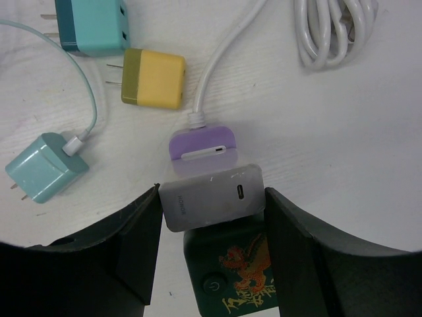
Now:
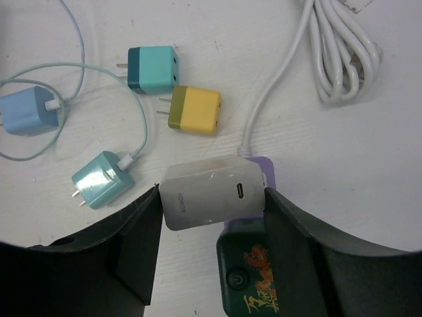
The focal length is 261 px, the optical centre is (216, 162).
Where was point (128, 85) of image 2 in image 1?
[62, 47]
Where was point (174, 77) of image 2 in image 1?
[123, 35]
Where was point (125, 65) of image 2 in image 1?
[53, 17]
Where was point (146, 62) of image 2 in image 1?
[82, 14]
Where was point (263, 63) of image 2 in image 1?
[235, 15]
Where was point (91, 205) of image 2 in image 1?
[36, 199]
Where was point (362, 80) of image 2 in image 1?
[351, 41]
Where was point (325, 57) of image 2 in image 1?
[310, 10]
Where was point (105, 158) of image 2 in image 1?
[45, 144]
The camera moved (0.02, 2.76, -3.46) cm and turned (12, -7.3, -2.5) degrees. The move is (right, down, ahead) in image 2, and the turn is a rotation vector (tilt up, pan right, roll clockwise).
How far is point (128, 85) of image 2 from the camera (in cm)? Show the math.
Same point in image 1: (62, 47)
Lens distortion: small
Without the rotation = (62, 47) rotated by (-12, 7.3, 2.5) degrees = (115, 107)
Disparity in y = 107 - 85 = 22 px
Pixels from centre = 107 - 162 = -55 px
Depth = (focal length * move down - pixels from centre * move ahead) / disparity = (261 * 2.76 - (-55) * (-3.46)) / 22 = (720.36 - 190.3) / 22 = 530.06 / 22 = 24.1 cm
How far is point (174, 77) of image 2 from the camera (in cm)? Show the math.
Same point in image 1: (123, 35)
Lens distortion: small
Without the rotation = (123, 35) rotated by (-12, 7.3, 2.5) degrees = (168, 97)
Disparity in y = 97 - 77 = 20 px
Pixels from centre = 97 - 162 = -65 px
Depth = (focal length * move down - pixels from centre * move ahead) / disparity = (261 * 2.76 - (-65) * (-3.46)) / 20 = (720.36 - 224.9) / 20 = 495.46 / 20 = 24.8 cm
